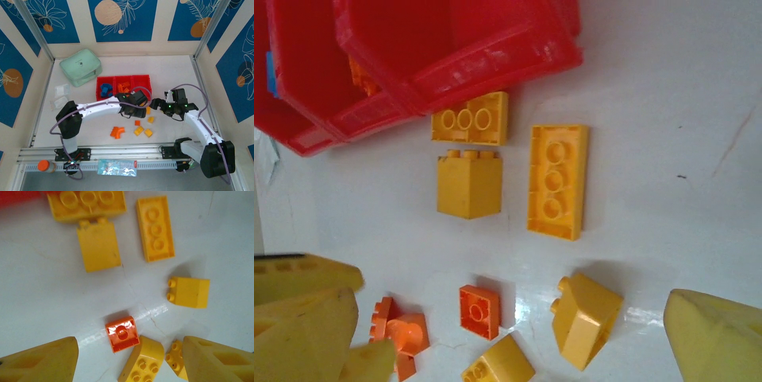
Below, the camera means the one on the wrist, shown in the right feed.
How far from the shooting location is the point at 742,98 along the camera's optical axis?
0.422ft

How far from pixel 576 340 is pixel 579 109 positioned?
0.12 meters

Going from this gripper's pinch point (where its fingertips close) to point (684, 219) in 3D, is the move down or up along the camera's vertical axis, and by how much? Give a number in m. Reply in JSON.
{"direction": "up", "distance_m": 0.020}

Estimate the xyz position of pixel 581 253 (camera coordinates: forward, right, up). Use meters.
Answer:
(0.183, 0.044, -0.037)

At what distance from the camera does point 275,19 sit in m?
0.25

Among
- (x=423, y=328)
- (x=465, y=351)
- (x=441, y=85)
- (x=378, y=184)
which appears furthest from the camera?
(x=378, y=184)

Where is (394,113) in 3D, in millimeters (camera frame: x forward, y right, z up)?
(230, -83, 57)

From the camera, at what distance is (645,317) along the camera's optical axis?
0.534 ft

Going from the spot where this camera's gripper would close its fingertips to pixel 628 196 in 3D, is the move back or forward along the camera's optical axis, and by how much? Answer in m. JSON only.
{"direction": "forward", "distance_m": 0.069}

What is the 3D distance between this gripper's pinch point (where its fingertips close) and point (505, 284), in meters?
0.13

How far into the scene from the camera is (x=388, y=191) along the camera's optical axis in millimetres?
311

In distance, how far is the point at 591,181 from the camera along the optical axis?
17.5 centimetres

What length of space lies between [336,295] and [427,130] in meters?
0.20

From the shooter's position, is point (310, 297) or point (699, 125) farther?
point (699, 125)

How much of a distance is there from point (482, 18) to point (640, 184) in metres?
0.15

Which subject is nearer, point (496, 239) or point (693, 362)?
point (693, 362)

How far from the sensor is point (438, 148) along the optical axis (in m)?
0.26

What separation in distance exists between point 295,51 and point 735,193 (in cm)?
32.1

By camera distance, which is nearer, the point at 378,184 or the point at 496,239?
the point at 496,239

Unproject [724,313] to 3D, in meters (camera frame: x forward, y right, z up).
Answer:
(0.074, 0.052, -0.029)

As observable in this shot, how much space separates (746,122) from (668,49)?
0.05 m

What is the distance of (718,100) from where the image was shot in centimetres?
13.4

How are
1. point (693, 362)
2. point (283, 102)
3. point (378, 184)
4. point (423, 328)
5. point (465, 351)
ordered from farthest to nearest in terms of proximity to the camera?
1. point (283, 102)
2. point (378, 184)
3. point (423, 328)
4. point (465, 351)
5. point (693, 362)

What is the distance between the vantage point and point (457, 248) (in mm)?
253

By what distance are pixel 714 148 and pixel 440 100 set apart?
0.15 metres

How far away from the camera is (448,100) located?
196 mm

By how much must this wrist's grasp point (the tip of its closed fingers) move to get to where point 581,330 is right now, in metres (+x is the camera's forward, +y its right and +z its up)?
(0.058, 0.035, -0.035)
